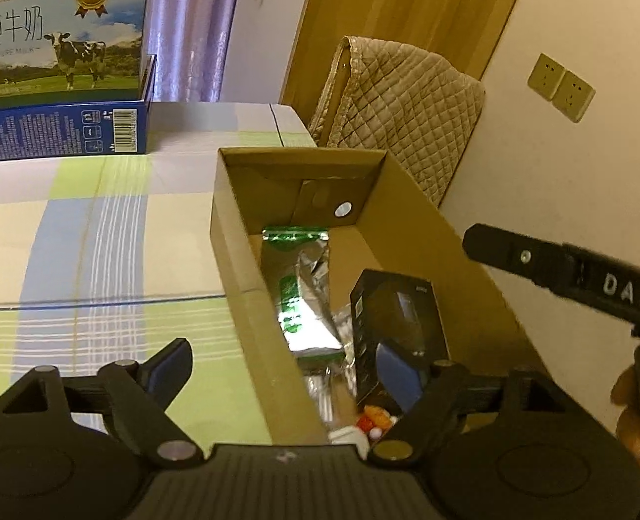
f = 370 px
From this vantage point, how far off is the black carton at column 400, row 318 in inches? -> 13.1
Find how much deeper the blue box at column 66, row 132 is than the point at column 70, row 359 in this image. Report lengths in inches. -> 5.5
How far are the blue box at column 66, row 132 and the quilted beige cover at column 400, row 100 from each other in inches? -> 25.4
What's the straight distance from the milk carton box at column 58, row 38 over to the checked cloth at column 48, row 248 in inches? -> 10.8
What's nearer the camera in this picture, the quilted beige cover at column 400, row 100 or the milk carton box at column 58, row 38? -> milk carton box
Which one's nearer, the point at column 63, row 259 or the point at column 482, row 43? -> point at column 63, row 259
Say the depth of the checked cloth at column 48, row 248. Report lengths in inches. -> 13.7
